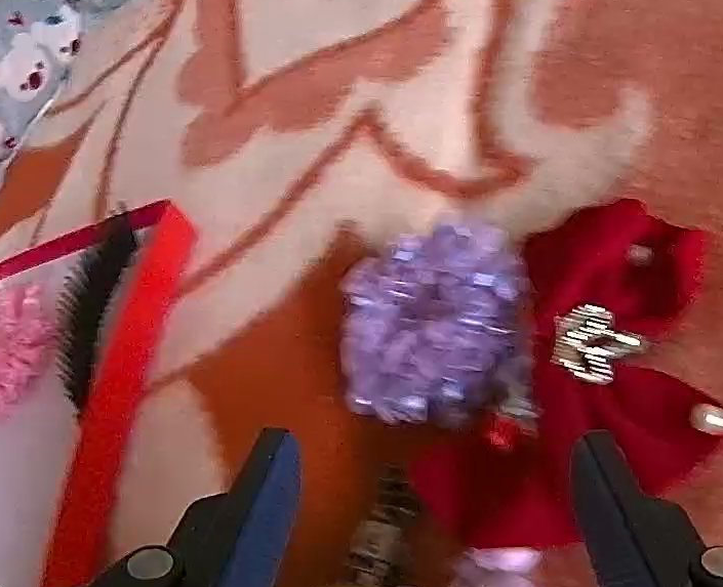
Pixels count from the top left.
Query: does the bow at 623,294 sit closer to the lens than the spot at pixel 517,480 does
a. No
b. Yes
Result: a
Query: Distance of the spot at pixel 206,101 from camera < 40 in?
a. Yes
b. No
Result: a
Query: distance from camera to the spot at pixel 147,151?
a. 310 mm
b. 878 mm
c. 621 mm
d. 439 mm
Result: d
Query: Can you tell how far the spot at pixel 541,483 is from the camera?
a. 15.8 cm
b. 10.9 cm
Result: a
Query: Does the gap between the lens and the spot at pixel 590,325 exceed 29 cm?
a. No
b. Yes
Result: a
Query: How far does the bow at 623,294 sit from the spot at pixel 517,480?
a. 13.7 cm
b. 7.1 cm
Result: b
